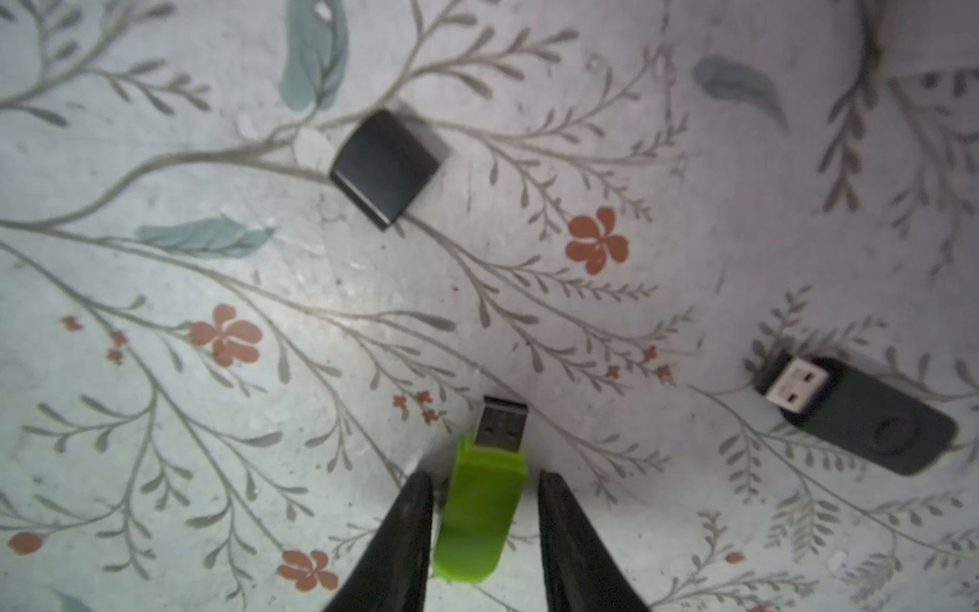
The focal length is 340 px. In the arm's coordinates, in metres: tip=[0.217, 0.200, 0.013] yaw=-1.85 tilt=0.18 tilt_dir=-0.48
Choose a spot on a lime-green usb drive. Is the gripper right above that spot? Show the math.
Lime-green usb drive: at (480, 509)
Where the gripper would land: (487, 495)
Gap right in the picture ≈ -0.002 m
Gap up in the picture ≈ 0.001 m
Picture right, in the arm's axes = (cos(yaw), sin(yaw)) = (cos(-1.85), sin(-1.85)) = (-0.276, -0.961)
Picture up, in the arm's axes = (-sin(yaw), cos(yaw)) = (0.961, -0.276)
Move = gap right · picture right + gap up · picture up = -0.002 · (-0.276, -0.961) + 0.001 · (0.961, -0.276) = (0.002, 0.002) m
Goal = tip + move = (0.217, 0.200) + (0.002, 0.002) = (0.219, 0.202) m
Length of the move = √(0.002² + 0.002²) = 0.003 m
Lined up (within 0.02 m)? 0.003 < 0.02, so yes
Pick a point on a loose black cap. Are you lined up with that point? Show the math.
Loose black cap: at (385, 167)
Where the gripper would land: (487, 495)
Gap right in the picture ≈ -0.021 m
Gap up in the picture ≈ 0.080 m
Picture right, in the arm's axes = (cos(yaw), sin(yaw)) = (cos(-1.85), sin(-1.85)) = (-0.276, -0.961)
Picture up, in the arm's axes = (-sin(yaw), cos(yaw)) = (0.961, -0.276)
Move = gap right · picture right + gap up · picture up = -0.021 · (-0.276, -0.961) + 0.080 · (0.961, -0.276) = (0.083, -0.002) m
Goal = tip + move = (0.217, 0.200) + (0.083, -0.002) = (0.300, 0.198) m
Length of the move = √(0.083² + (-0.002)²) = 0.083 m
Lined up (within 0.02 m)? 0.083 ≥ 0.02, so no
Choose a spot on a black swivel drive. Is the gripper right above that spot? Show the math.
Black swivel drive: at (858, 412)
Where the gripper would land: (487, 495)
Gap right in the picture ≈ 0.092 m
Gap up in the picture ≈ 0.026 m
Picture right, in the arm's axes = (cos(yaw), sin(yaw)) = (cos(-1.85), sin(-1.85)) = (-0.276, -0.961)
Picture up, in the arm's axes = (-sin(yaw), cos(yaw)) = (0.961, -0.276)
Move = gap right · picture right + gap up · picture up = 0.092 · (-0.276, -0.961) + 0.026 · (0.961, -0.276) = (0.000, -0.096) m
Goal = tip + move = (0.217, 0.200) + (0.000, -0.096) = (0.217, 0.104) m
Length of the move = √(0.000² + (-0.096)²) = 0.096 m
Lined up (within 0.02 m)? 0.096 ≥ 0.02, so no
